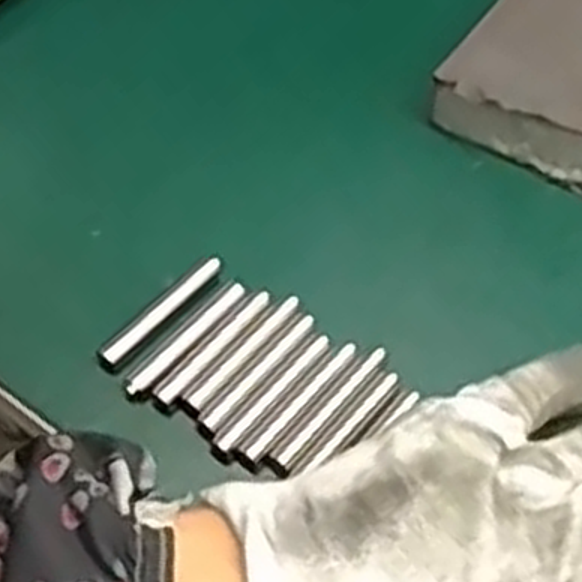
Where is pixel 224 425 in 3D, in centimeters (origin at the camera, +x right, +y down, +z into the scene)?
(-2.0, 3.9, 34.3)

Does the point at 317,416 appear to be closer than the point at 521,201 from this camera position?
Yes

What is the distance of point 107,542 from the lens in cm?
27.6

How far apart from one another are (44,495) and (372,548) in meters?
0.080

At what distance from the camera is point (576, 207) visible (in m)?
0.389

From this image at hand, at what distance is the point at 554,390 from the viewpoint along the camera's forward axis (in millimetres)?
334

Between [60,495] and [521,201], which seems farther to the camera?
[521,201]

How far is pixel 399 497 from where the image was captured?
0.295 meters

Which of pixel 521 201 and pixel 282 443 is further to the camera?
pixel 521 201

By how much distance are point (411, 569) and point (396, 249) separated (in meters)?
0.128

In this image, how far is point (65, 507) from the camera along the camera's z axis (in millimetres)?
280

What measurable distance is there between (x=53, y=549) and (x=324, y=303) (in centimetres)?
12.8

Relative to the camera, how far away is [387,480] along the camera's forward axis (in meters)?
0.300

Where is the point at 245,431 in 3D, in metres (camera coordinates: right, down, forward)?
(-0.013, 0.041, 0.342)

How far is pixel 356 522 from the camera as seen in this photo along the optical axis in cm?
28.8

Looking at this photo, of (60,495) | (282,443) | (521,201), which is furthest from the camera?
(521,201)

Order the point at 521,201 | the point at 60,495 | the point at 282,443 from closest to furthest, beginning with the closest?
1. the point at 60,495
2. the point at 282,443
3. the point at 521,201

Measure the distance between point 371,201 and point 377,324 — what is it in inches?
1.95

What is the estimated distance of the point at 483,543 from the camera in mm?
285

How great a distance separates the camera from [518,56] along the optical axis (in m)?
0.392

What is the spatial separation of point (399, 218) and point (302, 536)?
0.136 metres

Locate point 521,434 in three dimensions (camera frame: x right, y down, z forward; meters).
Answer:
(0.062, 0.039, 0.321)

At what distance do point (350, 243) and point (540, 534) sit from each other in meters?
0.125
